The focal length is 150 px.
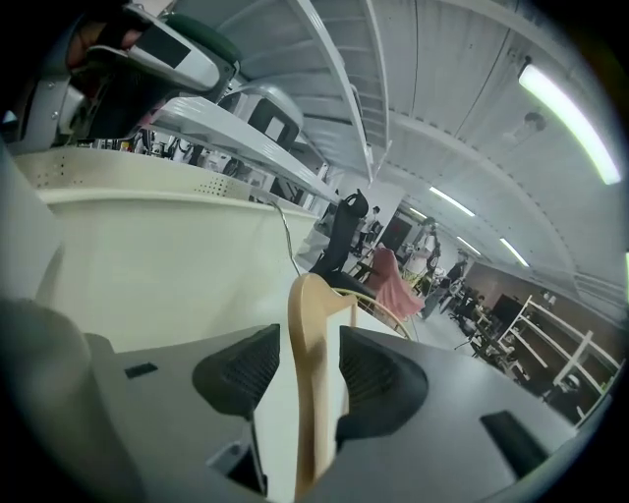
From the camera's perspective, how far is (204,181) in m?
0.244

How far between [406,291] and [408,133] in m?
2.731

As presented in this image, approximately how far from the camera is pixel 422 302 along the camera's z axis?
1.234 metres

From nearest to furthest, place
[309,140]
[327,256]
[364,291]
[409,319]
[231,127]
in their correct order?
[231,127]
[364,291]
[327,256]
[309,140]
[409,319]

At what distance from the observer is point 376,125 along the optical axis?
1029 millimetres

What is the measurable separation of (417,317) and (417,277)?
1107 mm

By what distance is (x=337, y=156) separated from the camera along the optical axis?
127.2cm

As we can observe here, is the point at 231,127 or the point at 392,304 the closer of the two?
the point at 231,127

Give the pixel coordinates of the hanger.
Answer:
(313, 373)

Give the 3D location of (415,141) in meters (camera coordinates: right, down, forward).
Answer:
(1.956, -2.088, 2.025)

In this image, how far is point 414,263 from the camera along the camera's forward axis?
189.0 cm

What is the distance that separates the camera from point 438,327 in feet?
7.748

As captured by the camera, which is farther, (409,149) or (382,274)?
(409,149)

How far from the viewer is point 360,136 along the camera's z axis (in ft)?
2.319

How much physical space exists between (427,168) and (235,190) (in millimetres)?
4009

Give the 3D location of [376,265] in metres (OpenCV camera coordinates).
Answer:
(0.689, 0.122, 1.453)

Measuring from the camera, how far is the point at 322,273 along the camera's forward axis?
1082mm

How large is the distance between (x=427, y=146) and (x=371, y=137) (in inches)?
70.23
